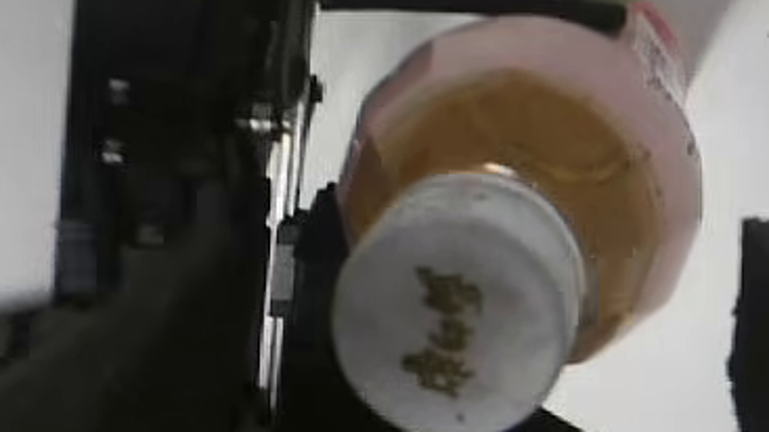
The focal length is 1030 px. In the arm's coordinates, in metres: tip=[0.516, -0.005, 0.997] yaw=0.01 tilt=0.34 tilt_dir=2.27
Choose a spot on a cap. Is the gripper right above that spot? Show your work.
Cap: at (453, 300)
Spot straight below the gripper: (494, 300)
Error right in the image ≈ -0.004 m
Error up in the image ≈ 0.001 m
Image right, in the arm's axes = (cos(yaw), sin(yaw)) = (cos(0.01), sin(0.01)) = (1.000, 0.010)
Image up, in the arm's axes = (-sin(yaw), cos(yaw)) = (-0.010, 1.000)
Move = error right × image right + error up × image up = -0.004 × (1.000, 0.010) + 0.001 × (-0.010, 1.000) = (-0.004, 0.001) m
New position = tip + move = (0.516, -0.005) + (-0.004, 0.001) = (0.512, -0.004) m
Length of the move = √((-0.004)² + 0.001²) = 0.004 m
Lined up (within 0.02 m)? 0.004 < 0.02, so yes
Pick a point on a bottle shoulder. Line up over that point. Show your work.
Bottle shoulder: at (635, 156)
Spot straight below the gripper: (494, 300)
Error right in the image ≈ 0.014 m
Error up in the image ≈ 0.008 m
Image right, in the arm's axes = (cos(yaw), sin(yaw)) = (cos(0.01), sin(0.01)) = (1.000, 0.010)
Image up, in the arm's axes = (-sin(yaw), cos(yaw)) = (-0.010, 1.000)
Move = error right × image right + error up × image up = 0.014 × (1.000, 0.010) + 0.008 × (-0.010, 1.000) = (0.014, 0.008) m
New position = tip + move = (0.516, -0.005) + (0.014, 0.008) = (0.530, 0.003) m
Length of the move = √(0.014² + 0.008²) = 0.016 m
Lined up already (within 0.02 m)? 0.016 < 0.02, so yes
